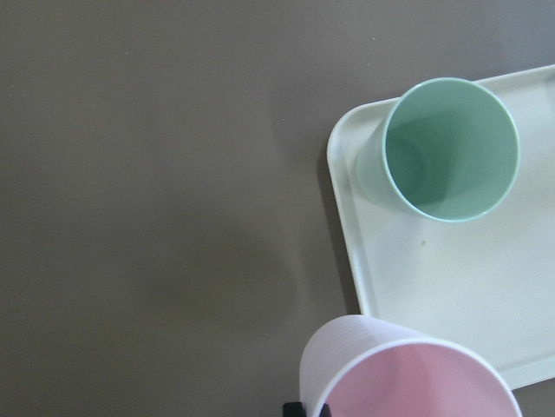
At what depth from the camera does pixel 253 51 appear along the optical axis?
0.291 m

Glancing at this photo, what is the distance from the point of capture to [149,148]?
0.925ft

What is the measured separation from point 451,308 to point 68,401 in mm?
277

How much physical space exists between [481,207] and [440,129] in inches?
2.69

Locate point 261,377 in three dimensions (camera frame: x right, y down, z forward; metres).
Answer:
(-0.012, 0.117, 0.284)

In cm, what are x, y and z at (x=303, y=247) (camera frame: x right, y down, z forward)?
(1.9, 2.6, 29.0)

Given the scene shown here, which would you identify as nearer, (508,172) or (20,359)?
(508,172)

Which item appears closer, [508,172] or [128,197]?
[508,172]

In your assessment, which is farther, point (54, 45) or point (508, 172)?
point (54, 45)

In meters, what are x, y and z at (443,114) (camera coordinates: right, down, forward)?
(0.102, -0.060, 0.250)

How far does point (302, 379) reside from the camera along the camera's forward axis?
20.5cm

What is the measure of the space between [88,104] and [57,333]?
157 millimetres

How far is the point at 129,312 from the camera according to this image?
0.911ft

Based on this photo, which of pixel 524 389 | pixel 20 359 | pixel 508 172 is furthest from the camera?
pixel 524 389

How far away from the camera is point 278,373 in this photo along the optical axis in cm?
28.6

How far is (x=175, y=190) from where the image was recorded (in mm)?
283

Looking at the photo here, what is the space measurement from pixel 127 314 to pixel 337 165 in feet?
0.590

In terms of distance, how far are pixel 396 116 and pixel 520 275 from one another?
15.8 cm

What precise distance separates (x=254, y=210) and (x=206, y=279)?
0.192 ft

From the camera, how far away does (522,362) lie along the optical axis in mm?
301

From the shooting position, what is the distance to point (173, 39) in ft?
0.938

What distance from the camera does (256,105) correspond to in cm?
29.0

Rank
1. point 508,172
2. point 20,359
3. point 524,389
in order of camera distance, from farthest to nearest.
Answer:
1. point 524,389
2. point 20,359
3. point 508,172
